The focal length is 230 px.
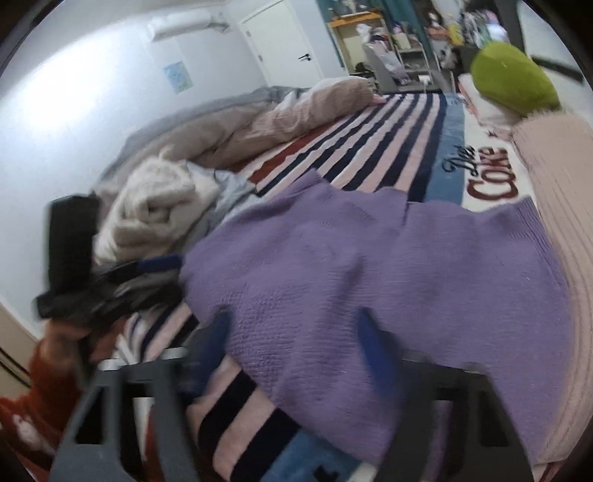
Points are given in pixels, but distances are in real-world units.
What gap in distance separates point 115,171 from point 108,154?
190.3cm

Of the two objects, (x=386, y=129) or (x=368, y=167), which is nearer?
(x=368, y=167)

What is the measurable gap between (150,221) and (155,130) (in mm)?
418

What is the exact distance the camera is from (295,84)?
2.709m

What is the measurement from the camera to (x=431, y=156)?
397 millimetres

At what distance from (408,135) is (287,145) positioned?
1.333ft

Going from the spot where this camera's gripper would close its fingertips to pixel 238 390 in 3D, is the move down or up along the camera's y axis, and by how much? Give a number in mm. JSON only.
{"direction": "down", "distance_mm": 114}

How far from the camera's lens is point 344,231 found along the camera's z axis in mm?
272

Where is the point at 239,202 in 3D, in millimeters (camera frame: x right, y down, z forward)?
(-108, -105, 469)

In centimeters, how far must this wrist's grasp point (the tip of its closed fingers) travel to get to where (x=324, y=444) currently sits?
13.6

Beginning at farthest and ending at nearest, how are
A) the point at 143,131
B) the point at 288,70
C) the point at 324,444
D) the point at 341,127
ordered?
the point at 288,70, the point at 341,127, the point at 143,131, the point at 324,444

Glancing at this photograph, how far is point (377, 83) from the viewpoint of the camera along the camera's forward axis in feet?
6.506

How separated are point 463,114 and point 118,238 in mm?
1007

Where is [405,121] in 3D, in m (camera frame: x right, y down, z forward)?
(0.374, -0.427, 0.591)

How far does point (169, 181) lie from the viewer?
35.3 cm

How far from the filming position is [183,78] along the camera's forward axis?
6.391 feet

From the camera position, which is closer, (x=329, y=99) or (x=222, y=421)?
(x=222, y=421)

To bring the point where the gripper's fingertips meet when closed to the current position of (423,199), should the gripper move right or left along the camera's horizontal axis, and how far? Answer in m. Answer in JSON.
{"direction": "right", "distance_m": 0.214}

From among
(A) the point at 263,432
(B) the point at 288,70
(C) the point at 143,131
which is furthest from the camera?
(B) the point at 288,70

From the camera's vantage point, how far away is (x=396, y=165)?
1.366 feet

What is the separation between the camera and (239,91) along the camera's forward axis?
2.611m

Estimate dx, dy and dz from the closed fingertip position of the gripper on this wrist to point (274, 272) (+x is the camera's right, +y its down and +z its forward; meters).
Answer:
(-0.019, -0.014, 0.116)

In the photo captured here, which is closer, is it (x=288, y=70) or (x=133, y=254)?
(x=133, y=254)

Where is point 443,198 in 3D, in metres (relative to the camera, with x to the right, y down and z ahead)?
(0.248, -0.087, 0.304)

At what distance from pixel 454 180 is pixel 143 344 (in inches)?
24.52

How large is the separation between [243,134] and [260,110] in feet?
0.410

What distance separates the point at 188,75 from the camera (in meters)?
1.979
